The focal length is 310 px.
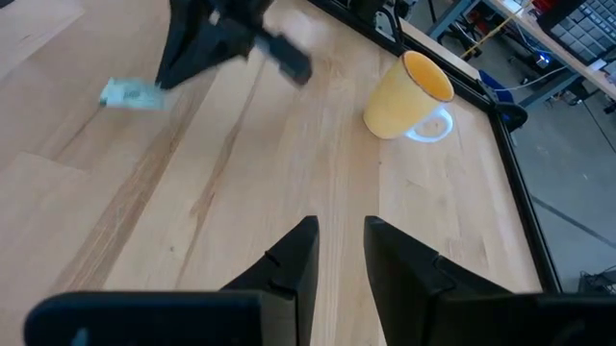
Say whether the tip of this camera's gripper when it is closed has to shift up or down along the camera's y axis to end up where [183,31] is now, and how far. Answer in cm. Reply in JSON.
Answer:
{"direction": "up", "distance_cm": 13.4}

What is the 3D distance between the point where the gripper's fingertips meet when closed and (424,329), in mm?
51

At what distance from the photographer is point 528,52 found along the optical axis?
4488mm

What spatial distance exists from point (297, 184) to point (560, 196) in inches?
135.01

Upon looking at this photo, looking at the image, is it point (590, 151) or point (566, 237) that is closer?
point (566, 237)

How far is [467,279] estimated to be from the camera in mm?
63

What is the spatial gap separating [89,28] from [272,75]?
0.201 meters

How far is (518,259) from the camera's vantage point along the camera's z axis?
0.466 metres

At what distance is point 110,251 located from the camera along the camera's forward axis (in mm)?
225

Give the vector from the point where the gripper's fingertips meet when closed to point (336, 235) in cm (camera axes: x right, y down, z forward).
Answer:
(1.7, 4.5, 21.9)

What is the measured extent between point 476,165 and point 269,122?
0.395 m

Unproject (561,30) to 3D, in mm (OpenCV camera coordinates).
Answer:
(1774, -1026, 2170)

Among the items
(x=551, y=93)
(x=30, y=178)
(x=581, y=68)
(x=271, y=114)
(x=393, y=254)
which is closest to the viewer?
(x=393, y=254)

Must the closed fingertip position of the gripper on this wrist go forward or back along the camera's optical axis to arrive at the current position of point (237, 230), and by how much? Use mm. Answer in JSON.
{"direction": "forward", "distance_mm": 170}

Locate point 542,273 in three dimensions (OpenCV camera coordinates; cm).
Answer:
(35.2, 14.9, 46.6)

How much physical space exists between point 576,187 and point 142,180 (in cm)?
403.8

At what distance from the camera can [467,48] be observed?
332.4 cm

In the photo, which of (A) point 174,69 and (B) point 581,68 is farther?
(B) point 581,68

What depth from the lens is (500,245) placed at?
18.22 inches

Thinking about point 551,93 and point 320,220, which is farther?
point 551,93

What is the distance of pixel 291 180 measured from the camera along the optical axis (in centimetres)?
33.6

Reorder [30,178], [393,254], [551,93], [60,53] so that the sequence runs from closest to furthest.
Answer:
[393,254] → [30,178] → [60,53] → [551,93]

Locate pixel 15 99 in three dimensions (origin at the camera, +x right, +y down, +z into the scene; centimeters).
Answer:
(-23.5, -6.1, 24.6)

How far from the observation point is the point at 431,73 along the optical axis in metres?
0.415

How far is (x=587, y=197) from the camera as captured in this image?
3129 mm

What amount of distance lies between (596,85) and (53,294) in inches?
128.00

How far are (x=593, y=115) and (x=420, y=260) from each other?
6.767 m
